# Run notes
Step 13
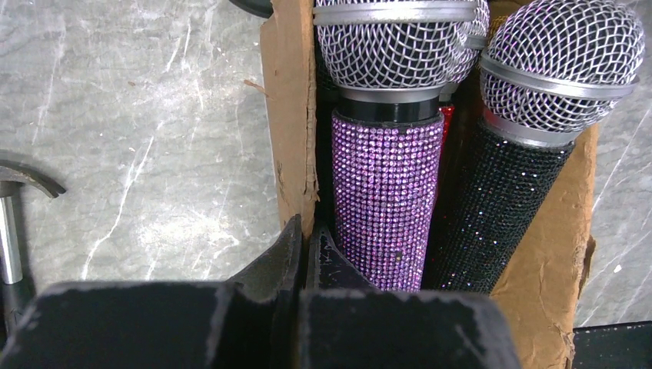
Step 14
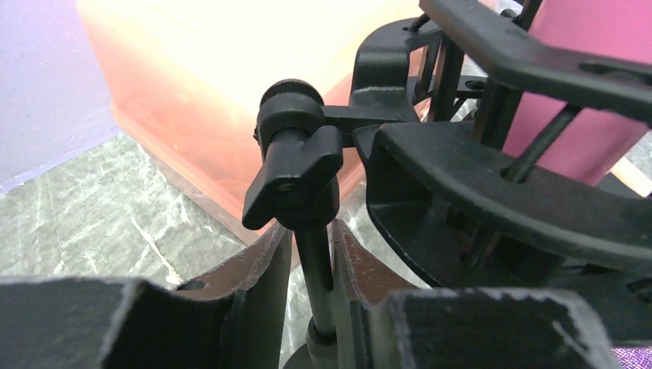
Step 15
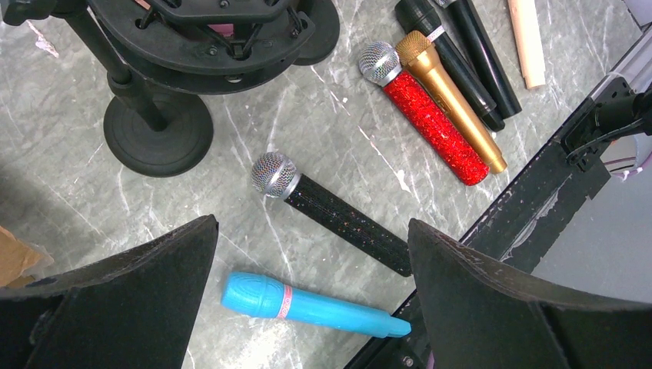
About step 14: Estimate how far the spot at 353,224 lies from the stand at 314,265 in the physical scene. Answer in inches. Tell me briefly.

About 10.3 in apart.

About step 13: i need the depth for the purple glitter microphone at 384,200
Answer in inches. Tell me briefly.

4.8 in or so.

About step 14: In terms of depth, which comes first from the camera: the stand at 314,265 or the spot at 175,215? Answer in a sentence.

Pretty sure it's the stand at 314,265.

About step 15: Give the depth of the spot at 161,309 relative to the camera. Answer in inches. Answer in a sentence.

The depth is 3.9 in.

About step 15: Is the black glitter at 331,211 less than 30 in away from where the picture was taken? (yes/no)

yes

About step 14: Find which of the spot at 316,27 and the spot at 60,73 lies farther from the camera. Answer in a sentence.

The more distant is the spot at 60,73.

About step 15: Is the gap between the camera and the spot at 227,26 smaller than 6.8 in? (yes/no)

yes

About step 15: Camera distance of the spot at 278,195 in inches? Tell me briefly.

Approximately 14.5 in.

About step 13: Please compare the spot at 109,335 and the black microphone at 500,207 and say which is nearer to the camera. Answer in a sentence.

I'd say the spot at 109,335.

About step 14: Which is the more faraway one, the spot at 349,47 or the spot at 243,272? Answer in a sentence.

I'd go with the spot at 349,47.

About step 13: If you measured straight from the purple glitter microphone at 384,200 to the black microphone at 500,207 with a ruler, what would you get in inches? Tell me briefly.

Approximately 2.3 in.

